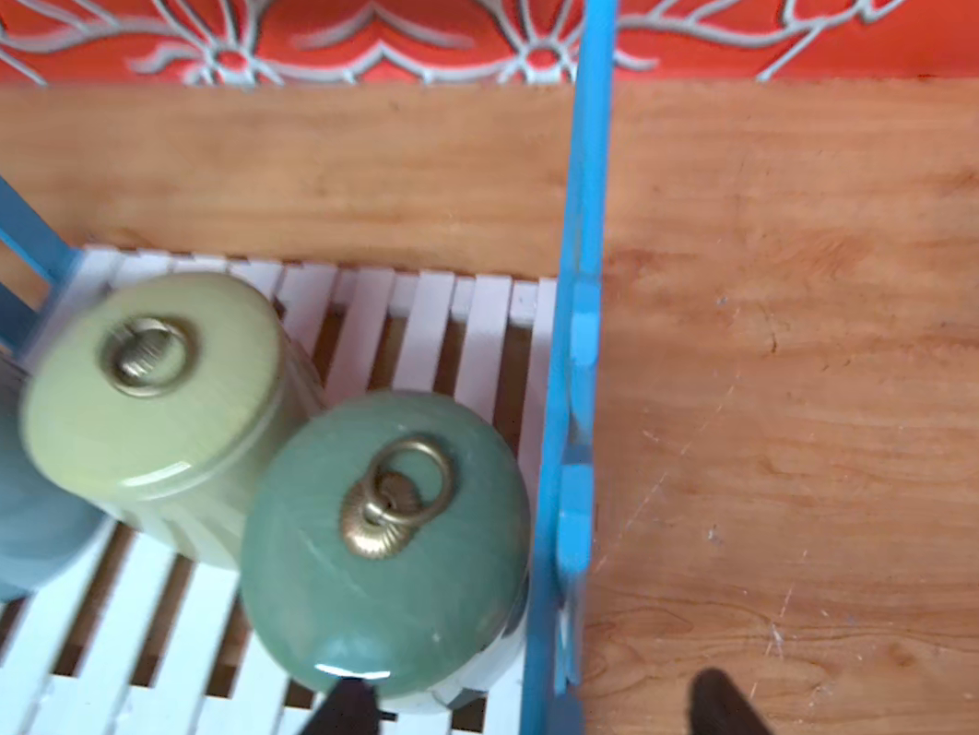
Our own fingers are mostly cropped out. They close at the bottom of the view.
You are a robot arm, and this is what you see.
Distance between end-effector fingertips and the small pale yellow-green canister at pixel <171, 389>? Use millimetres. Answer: 147 mm
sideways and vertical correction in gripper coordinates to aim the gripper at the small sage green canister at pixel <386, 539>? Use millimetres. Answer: 38 mm to the left / 23 mm down
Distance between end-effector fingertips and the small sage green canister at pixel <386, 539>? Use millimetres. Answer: 74 mm
